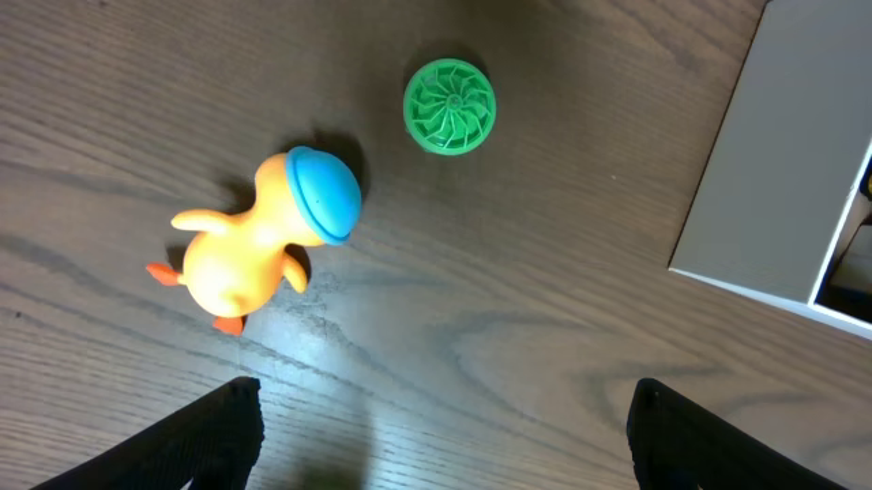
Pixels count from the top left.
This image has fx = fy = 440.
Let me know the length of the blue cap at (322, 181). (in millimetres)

The actual length of the blue cap at (322, 181) is close to 50mm.

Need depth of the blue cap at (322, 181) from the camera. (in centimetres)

The distance between the lens and the blue cap at (322, 181) is 21.6cm.

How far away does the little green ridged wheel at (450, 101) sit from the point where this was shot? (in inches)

From where the picture was taken, the little green ridged wheel at (450, 101) is about 9.4in away.

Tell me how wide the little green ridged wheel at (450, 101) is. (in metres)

For the little green ridged wheel at (450, 101), the width is 0.050m.

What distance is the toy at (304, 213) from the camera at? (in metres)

Relative to the camera, the toy at (304, 213) sits at a depth of 0.212m.

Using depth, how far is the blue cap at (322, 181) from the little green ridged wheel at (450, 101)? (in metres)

Straight-line distance, the blue cap at (322, 181) to the little green ridged wheel at (450, 101): 0.081m.

